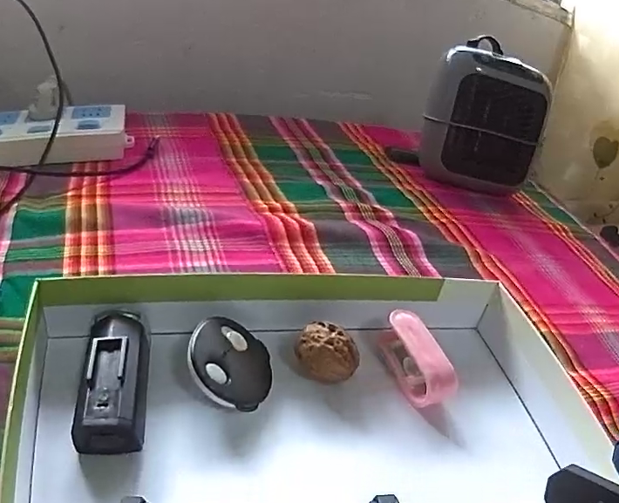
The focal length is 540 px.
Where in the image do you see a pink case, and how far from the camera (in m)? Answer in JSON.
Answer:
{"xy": [420, 370], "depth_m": 0.236}

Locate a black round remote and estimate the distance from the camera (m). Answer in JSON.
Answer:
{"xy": [228, 363], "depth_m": 0.217}

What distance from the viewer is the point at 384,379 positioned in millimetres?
253

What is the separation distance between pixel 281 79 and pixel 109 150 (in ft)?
0.916

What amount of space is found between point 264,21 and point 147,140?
23.0 cm

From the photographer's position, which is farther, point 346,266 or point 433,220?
point 433,220

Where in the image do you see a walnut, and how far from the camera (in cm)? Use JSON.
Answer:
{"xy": [326, 352], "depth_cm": 23.2}

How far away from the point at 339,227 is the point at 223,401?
7.44 inches

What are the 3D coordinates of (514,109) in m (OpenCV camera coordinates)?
(0.187, -0.137, 0.459)

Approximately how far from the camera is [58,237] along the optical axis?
0.307m

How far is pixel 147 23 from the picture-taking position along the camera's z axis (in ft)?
1.781

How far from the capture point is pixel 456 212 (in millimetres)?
453

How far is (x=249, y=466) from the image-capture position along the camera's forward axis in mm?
196

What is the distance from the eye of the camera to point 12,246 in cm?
29.2

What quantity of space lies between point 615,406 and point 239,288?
0.228 m

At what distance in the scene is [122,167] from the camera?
1.325 ft

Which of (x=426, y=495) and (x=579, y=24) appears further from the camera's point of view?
(x=579, y=24)

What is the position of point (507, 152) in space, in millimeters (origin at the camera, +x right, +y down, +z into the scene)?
(186, -99, 479)

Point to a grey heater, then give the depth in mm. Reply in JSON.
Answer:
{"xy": [486, 125], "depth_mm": 466}

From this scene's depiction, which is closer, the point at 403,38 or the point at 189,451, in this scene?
the point at 189,451

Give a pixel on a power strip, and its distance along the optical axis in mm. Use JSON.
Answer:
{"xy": [41, 134], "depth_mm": 383}

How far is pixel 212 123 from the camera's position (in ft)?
1.706
